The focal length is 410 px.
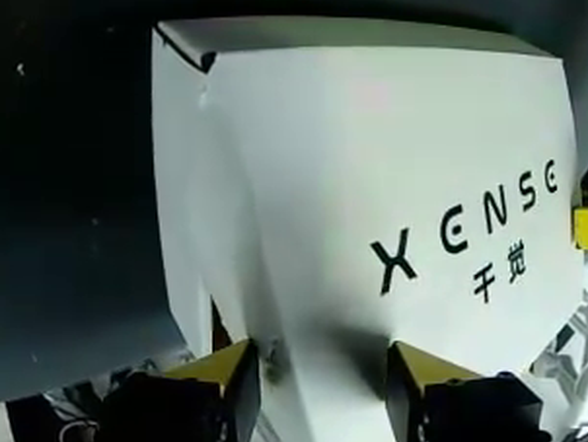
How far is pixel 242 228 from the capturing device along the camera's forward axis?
0.100 m

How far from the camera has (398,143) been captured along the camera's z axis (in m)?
0.113

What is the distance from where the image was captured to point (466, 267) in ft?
0.452

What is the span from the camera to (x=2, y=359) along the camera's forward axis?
0.525 feet

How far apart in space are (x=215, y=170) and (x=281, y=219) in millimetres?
20

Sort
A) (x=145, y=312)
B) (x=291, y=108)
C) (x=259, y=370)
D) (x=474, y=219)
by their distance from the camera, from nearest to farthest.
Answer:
(x=291, y=108), (x=259, y=370), (x=474, y=219), (x=145, y=312)

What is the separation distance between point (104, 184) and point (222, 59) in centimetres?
7.8

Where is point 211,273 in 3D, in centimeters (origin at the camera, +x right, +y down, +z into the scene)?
(-2.5, 1.6, 12.3)

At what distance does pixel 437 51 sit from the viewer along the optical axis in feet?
0.388

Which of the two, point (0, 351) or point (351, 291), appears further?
point (0, 351)

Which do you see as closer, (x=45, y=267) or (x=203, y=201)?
(x=203, y=201)

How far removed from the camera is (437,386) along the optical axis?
83mm

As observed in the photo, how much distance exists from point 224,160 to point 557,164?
17.0cm

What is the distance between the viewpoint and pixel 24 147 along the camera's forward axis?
4.33 inches

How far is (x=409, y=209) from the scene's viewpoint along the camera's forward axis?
118 millimetres

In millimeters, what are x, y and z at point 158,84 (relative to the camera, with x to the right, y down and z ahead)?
(-41, -40, 114)

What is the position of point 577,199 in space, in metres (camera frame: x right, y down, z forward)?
(0.165, -0.010, 0.199)

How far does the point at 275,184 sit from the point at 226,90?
0.080 feet

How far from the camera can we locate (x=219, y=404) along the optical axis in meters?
0.079

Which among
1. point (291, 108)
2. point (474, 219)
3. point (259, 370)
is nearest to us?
point (291, 108)

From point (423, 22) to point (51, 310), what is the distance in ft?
0.699

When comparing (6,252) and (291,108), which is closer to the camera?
(291,108)

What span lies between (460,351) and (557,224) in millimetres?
96
